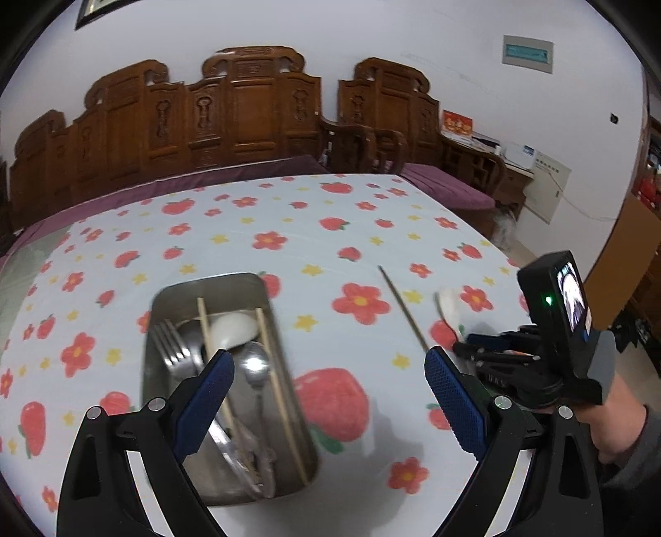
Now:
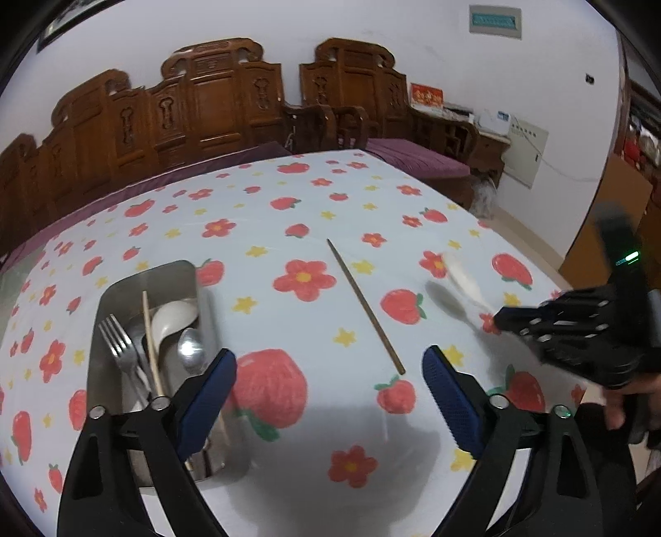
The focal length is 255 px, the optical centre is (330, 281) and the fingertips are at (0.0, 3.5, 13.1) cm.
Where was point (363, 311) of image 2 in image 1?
[415, 338]
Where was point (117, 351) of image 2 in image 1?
[171, 358]
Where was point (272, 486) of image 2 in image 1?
[337, 495]
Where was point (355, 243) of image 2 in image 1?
[404, 272]
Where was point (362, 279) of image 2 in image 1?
[413, 308]
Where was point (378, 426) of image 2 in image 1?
[429, 440]
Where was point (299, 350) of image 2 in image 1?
[360, 370]
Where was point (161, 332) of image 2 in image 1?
[222, 343]
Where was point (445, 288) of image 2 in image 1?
[483, 322]
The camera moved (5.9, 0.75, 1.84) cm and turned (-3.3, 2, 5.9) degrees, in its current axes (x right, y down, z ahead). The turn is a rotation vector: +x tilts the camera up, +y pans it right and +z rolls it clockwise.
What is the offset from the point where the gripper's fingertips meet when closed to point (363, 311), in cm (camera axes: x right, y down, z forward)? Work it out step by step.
Same point in image 1: (415, 338)
Lens distortion: too large to triangulate
Depth ≈ 26.2 cm
Right of the camera = (x - centre x) · depth / focal length = (363 - 330) · 26.2 / 255 = 3.4 cm
Down from the camera = (y - centre y) · depth / focal length = (311 - 281) · 26.2 / 255 = 3.1 cm
From the fingertips = (right, down, depth) - fingertips = (3.4, 3.1, 26.2) - (0.0, 3.5, 13.1) = (3.4, -0.4, 13.1) cm
Is that point where the fingertips would close? no
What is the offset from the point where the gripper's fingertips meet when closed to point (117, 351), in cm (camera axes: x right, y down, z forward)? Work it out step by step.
Same point in image 1: (171, 358)
Lens distortion: too large to triangulate
Depth ≈ 17.1 cm
Right of the camera ≈ -20.1 cm
Down from the camera ≈ 6.7 cm
From the fingertips = (right, down, depth) - fingertips = (-20.1, 6.7, 17.1) - (0.0, 3.5, 13.1) = (-20.1, 3.2, 4.0) cm
Is that point where the fingertips would close? no
